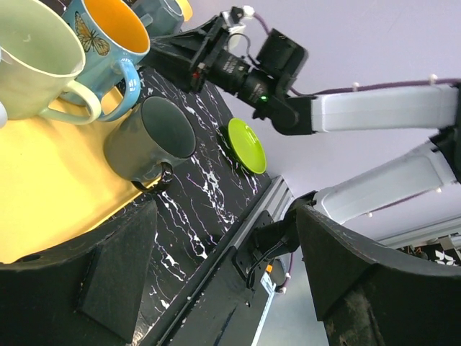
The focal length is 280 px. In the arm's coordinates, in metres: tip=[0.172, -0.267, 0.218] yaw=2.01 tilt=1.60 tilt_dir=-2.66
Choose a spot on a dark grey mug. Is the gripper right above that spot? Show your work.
Dark grey mug: at (135, 145)
Where the gripper would land: (50, 299)
Offset right in the image ≈ -0.002 m
Offset up in the image ≈ 0.158 m
Image right, in the arm's axes = (cos(yaw), sin(yaw)) = (cos(2.01), sin(2.01)) = (-0.425, 0.905)
Image up, in the arm's axes = (-sin(yaw), cos(yaw)) = (-0.905, -0.425)
Move = offset right × image right + offset up × image up = -0.002 × (-0.425, 0.905) + 0.158 × (-0.905, -0.425) = (-0.142, -0.069) m
Target = tip + move = (0.172, -0.267) + (-0.142, -0.069) = (0.030, -0.336) m
Distance to move = √((-0.142)² + (-0.069)²) = 0.158 m
Lined up (within 0.02 m)? 0.158 ≥ 0.02, so no
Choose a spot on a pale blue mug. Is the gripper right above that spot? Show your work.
Pale blue mug: at (120, 53)
Where the gripper would land: (50, 299)
Offset right in the image ≈ -0.072 m (measured parallel to the ground, though from here the point appears right of the landing spot)
Offset up in the image ≈ 0.207 m
Image right, in the arm's axes = (cos(yaw), sin(yaw)) = (cos(2.01), sin(2.01)) = (-0.425, 0.905)
Image up, in the arm's axes = (-sin(yaw), cos(yaw)) = (-0.905, -0.425)
Move = offset right × image right + offset up × image up = -0.072 × (-0.425, 0.905) + 0.207 × (-0.905, -0.425) = (-0.157, -0.153) m
Target = tip + move = (0.172, -0.267) + (-0.157, -0.153) = (0.015, -0.420) m
Distance to move = √((-0.157)² + (-0.153)²) = 0.219 m
Lined up (within 0.02 m)? 0.219 ≥ 0.02, so no
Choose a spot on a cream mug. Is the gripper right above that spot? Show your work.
Cream mug: at (42, 61)
Where the gripper would land: (50, 299)
Offset right in the image ≈ -0.121 m
Offset up in the image ≈ 0.201 m
Image right, in the arm's axes = (cos(yaw), sin(yaw)) = (cos(2.01), sin(2.01)) = (-0.425, 0.905)
Image up, in the arm's axes = (-sin(yaw), cos(yaw)) = (-0.905, -0.425)
Move = offset right × image right + offset up × image up = -0.121 × (-0.425, 0.905) + 0.201 × (-0.905, -0.425) = (-0.130, -0.195) m
Target = tip + move = (0.172, -0.267) + (-0.130, -0.195) = (0.042, -0.462) m
Distance to move = √((-0.130)² + (-0.195)²) = 0.234 m
Lined up (within 0.02 m)? 0.234 ≥ 0.02, so no
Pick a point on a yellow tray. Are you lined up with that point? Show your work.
Yellow tray: at (60, 190)
Where the gripper would land: (50, 299)
Offset right in the image ≈ -0.036 m (measured parallel to the ground, though from here the point appears right of the landing spot)
Offset up in the image ≈ 0.100 m
Image right, in the arm's axes = (cos(yaw), sin(yaw)) = (cos(2.01), sin(2.01)) = (-0.425, 0.905)
Image up, in the arm's axes = (-sin(yaw), cos(yaw)) = (-0.905, -0.425)
Move = offset right × image right + offset up × image up = -0.036 × (-0.425, 0.905) + 0.100 × (-0.905, -0.425) = (-0.075, -0.075) m
Target = tip + move = (0.172, -0.267) + (-0.075, -0.075) = (0.097, -0.342) m
Distance to move = √((-0.075)² + (-0.075)²) = 0.106 m
Lined up (within 0.02 m)? 0.106 ≥ 0.02, so no
